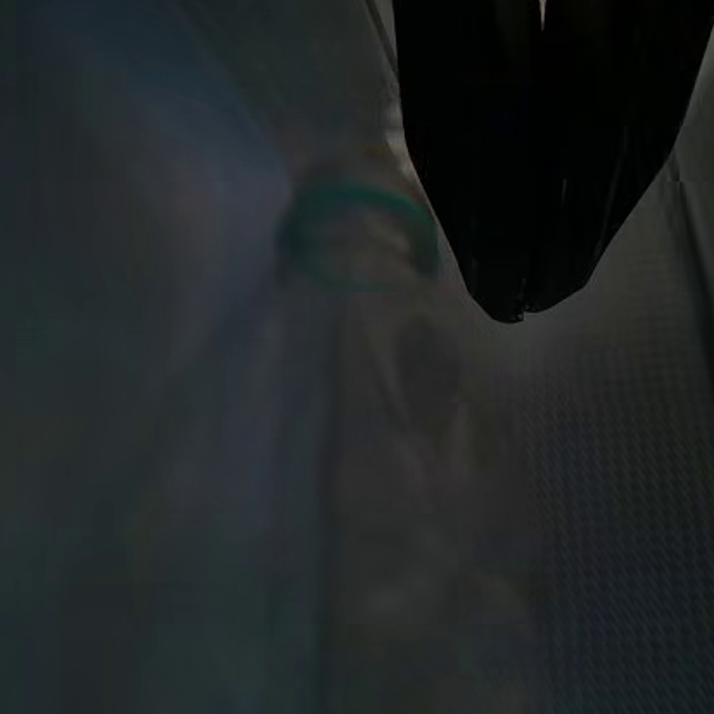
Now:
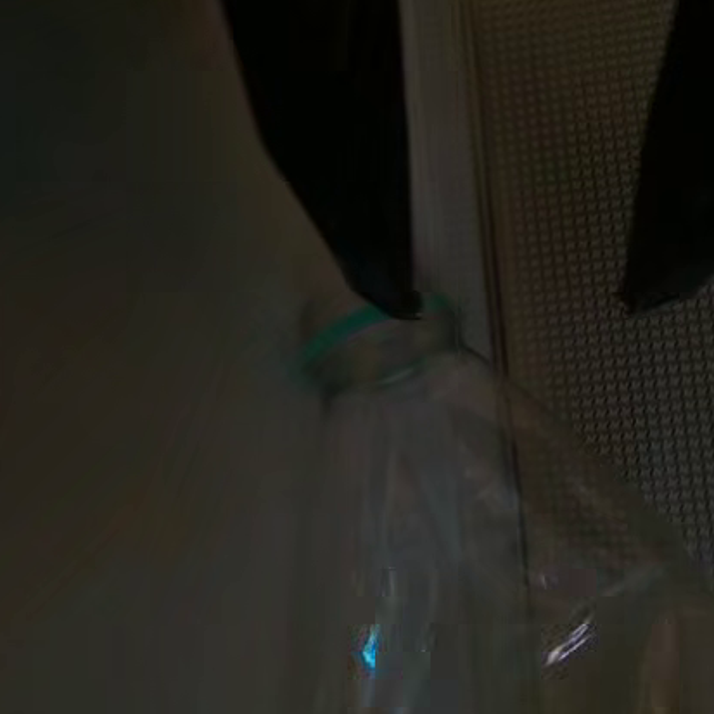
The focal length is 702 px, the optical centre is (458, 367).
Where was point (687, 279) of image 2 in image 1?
on the gripper
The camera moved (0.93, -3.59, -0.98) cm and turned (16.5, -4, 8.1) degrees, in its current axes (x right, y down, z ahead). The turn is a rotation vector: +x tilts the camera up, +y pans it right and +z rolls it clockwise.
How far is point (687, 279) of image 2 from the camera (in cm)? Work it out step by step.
Same point in image 1: it moves with the camera, so can't triangulate
Estimated depth: about 9.1 cm
